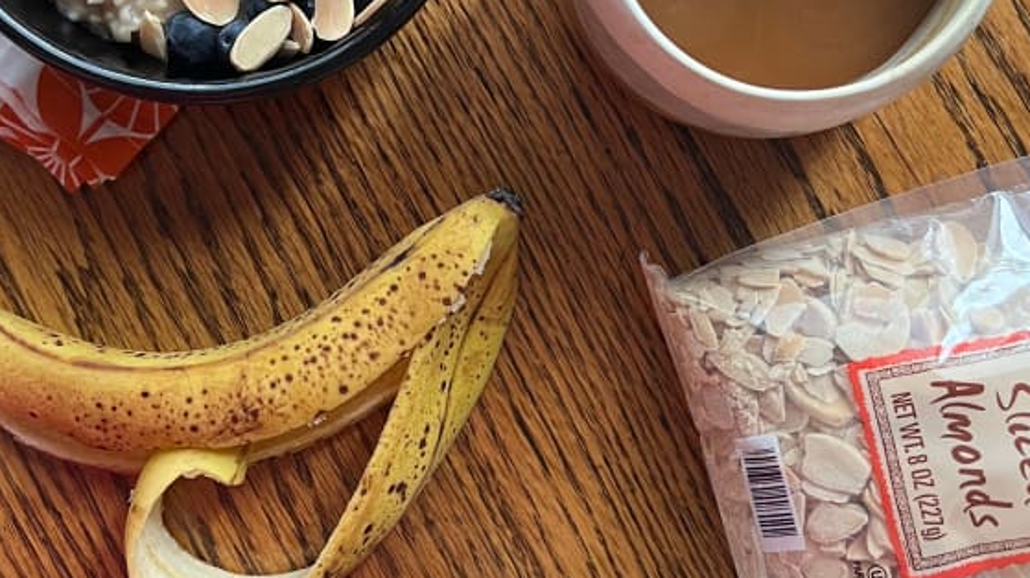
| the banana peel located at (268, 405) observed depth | 0.552 m. |
